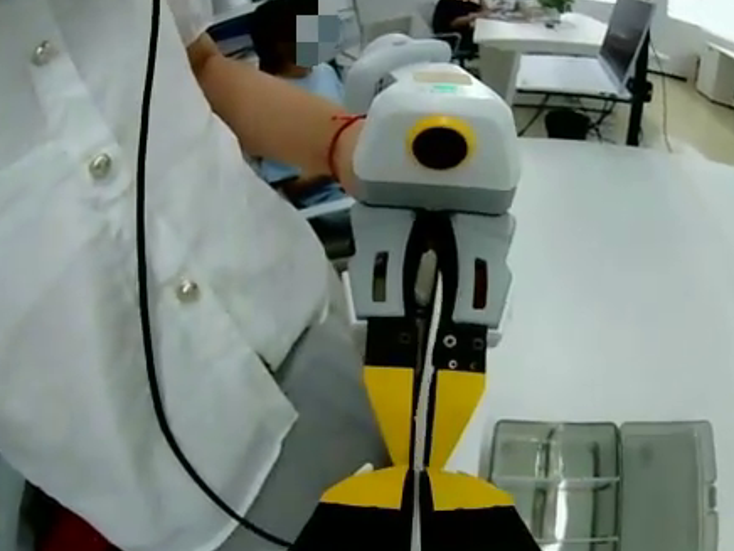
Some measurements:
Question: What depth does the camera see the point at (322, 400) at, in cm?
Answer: approx. 27.4 centimetres

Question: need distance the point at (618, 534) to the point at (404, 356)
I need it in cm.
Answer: approx. 24.6 centimetres

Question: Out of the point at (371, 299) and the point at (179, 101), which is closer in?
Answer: the point at (371, 299)

